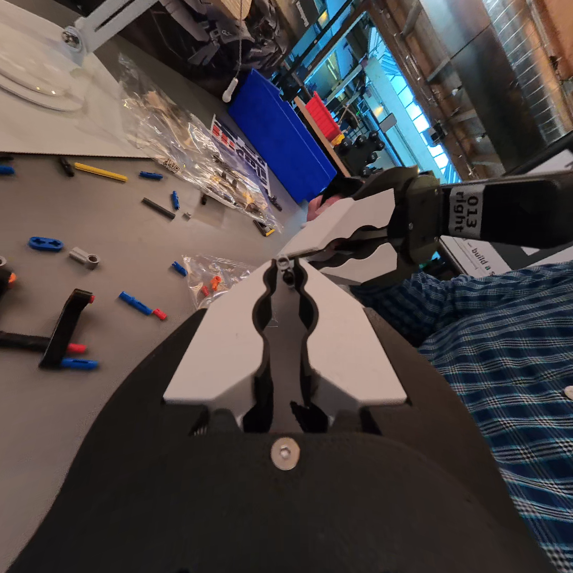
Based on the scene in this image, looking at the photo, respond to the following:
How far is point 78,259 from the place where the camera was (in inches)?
6.40

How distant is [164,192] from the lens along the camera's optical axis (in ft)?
0.88

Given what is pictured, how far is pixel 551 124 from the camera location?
2763 mm

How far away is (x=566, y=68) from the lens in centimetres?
279.1

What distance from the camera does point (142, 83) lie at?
0.31 meters

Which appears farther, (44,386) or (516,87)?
(516,87)

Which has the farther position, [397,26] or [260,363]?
[397,26]

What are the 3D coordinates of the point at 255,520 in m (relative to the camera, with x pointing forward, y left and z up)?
(0.041, 0.005, -0.040)

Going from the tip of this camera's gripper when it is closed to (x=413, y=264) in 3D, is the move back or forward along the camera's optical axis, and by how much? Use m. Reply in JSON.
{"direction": "forward", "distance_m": 0.059}

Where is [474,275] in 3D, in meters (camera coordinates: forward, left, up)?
(0.559, -0.436, 0.027)

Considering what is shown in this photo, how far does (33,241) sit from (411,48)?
7.21 m

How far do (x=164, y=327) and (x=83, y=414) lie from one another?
71mm

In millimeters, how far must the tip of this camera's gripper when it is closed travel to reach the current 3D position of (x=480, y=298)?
354

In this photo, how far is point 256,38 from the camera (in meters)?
0.49

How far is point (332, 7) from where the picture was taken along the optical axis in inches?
192.34

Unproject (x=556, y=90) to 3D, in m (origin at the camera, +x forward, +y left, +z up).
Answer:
(2.632, -2.956, 2.145)

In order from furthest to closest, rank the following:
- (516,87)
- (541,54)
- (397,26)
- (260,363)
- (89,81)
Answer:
(397,26)
(516,87)
(541,54)
(89,81)
(260,363)

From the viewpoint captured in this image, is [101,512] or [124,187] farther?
[124,187]

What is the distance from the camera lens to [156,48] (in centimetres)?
40.3

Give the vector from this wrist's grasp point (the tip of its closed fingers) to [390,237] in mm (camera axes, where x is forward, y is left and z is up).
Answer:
(54, -89, 27)

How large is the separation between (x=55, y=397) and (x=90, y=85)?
0.31 m

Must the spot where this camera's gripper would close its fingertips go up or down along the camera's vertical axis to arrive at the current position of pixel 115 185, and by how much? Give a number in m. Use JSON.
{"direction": "up", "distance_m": 0.078}

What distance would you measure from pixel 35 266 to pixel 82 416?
0.09 m

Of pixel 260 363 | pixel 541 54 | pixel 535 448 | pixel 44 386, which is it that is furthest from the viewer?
pixel 541 54

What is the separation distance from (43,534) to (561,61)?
5.00m

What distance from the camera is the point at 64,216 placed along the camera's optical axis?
0.568 ft

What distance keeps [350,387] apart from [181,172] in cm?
32.3
